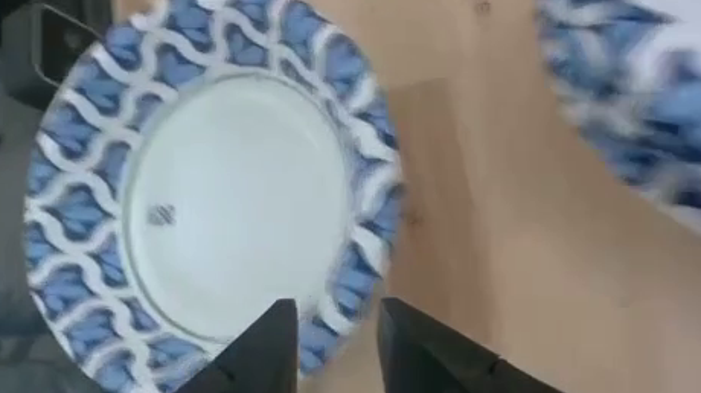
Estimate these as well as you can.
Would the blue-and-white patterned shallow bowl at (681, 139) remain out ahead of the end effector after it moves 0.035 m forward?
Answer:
No.
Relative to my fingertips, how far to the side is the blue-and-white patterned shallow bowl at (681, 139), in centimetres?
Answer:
7.8 cm right, roughly.
